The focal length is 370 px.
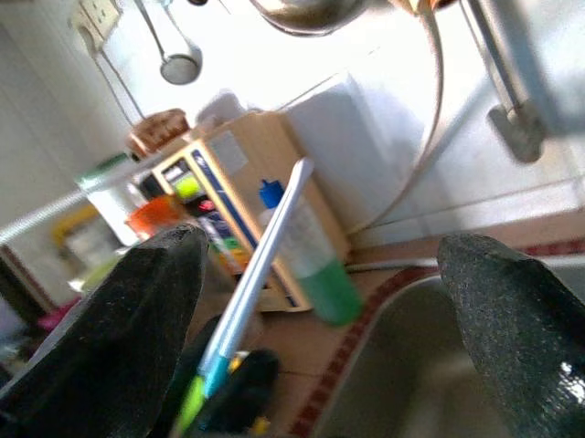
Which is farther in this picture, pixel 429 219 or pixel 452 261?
pixel 429 219

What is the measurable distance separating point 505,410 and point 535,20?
42.8cm

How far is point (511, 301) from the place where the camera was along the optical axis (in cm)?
6.8

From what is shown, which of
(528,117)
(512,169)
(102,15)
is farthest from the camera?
(102,15)

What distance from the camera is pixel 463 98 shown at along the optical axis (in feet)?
1.428

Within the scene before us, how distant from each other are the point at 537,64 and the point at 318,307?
1.210 ft

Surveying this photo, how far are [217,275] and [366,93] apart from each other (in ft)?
1.097

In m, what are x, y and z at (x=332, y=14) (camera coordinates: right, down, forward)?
(0.042, -0.207, 0.376)

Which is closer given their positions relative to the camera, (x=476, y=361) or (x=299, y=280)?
(x=476, y=361)

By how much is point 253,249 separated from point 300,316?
126mm

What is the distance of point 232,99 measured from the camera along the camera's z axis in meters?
0.633

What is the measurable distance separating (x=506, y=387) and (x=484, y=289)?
0.75 inches

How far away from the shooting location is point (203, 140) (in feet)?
1.461

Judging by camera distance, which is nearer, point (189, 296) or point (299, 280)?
point (189, 296)

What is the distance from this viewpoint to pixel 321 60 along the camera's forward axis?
512 millimetres

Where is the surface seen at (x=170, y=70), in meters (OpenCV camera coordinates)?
(-0.209, -0.249, 0.629)

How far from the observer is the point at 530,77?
0.391 meters

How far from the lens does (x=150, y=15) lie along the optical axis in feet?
2.024

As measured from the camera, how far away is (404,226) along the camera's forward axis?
57.0cm

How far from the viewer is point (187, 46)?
0.618 meters

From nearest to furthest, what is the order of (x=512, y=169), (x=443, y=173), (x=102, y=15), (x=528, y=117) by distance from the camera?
(x=528, y=117), (x=512, y=169), (x=443, y=173), (x=102, y=15)

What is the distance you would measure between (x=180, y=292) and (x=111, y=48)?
804 millimetres

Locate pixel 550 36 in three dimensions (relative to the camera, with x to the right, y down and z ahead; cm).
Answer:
(26.2, -18.0, 36.7)
